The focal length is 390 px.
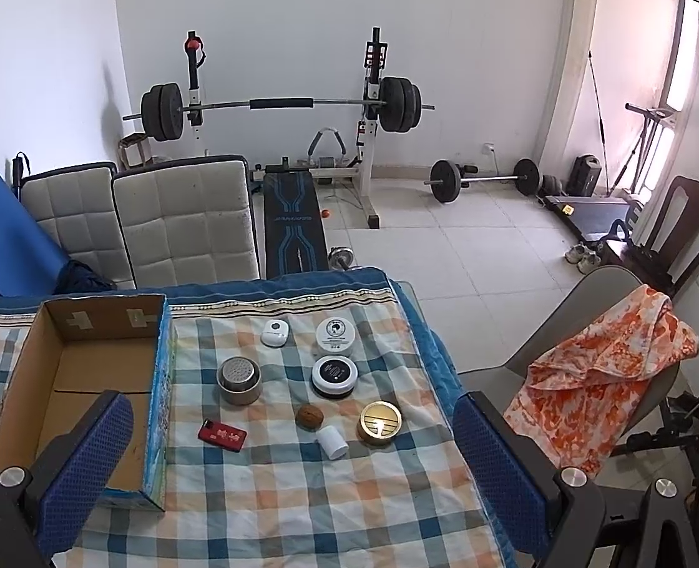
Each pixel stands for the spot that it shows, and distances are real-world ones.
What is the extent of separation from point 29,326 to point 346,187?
2.184 m

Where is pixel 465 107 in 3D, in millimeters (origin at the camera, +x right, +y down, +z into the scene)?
(859, -1236, 2444)

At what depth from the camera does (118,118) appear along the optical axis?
1789 millimetres

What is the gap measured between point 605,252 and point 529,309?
22.74 inches

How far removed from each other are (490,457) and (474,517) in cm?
48.8

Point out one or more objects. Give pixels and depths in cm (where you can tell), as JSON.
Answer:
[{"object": "grey metal cylinder", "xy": [238, 381], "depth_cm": 55.0}, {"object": "barbell rack", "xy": [282, 103], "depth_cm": 184.7}, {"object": "small white cylinder", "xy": [334, 441], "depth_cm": 52.3}, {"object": "red flat case", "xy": [221, 432], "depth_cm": 52.5}, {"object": "white round tin", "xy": [337, 332], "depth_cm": 65.3}, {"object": "empty open cardboard box", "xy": [94, 389]}]

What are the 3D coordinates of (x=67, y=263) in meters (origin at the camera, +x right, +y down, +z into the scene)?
(-0.928, -0.068, 1.026)

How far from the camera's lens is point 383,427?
21.47 inches

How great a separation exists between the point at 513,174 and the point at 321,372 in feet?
9.323

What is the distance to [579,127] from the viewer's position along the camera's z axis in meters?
2.559

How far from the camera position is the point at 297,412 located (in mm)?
571

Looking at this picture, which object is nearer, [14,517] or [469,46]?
[14,517]

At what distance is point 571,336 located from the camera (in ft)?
2.882

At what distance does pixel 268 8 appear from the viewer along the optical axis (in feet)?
5.787

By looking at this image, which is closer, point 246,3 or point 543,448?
point 543,448

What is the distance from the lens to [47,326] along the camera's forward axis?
0.525m

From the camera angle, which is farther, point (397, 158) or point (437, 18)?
point (397, 158)

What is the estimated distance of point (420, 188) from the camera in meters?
2.648
